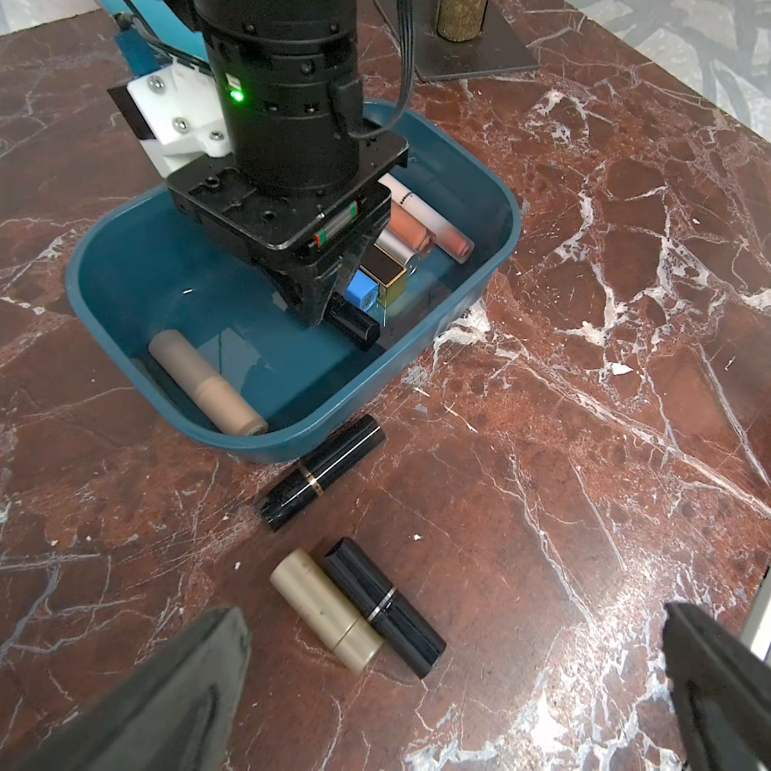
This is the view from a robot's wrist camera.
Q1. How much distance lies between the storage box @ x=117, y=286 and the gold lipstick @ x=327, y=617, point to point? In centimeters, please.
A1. 20.8 centimeters

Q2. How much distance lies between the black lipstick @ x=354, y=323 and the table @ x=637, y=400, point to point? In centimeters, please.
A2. 21.3 centimeters

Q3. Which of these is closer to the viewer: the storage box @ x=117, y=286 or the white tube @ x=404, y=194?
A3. The storage box

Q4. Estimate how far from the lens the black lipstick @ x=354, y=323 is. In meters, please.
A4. 0.285 meters

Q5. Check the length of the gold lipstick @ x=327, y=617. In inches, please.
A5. 2.5 inches

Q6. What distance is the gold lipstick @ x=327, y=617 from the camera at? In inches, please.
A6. 8.5 inches

